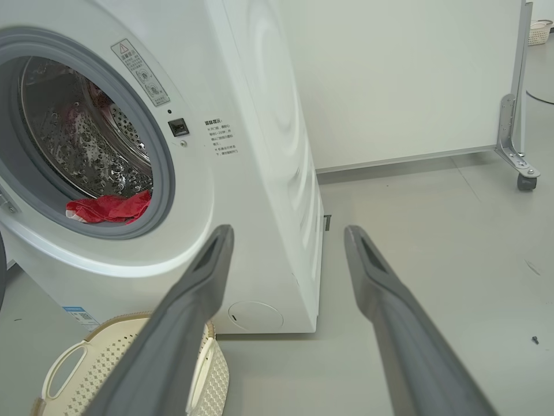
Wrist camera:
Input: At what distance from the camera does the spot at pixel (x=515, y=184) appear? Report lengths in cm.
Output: Roughly 78.8 cm
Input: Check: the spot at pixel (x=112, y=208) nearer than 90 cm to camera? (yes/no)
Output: Yes
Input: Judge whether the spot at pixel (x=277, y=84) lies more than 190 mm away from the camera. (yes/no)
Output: Yes
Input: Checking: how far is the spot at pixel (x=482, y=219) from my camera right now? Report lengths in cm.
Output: Roughly 71.4 cm
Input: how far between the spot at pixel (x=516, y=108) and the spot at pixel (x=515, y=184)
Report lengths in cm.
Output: Roughly 21.4 cm
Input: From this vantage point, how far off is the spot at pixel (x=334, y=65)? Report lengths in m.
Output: Roughly 0.792 m
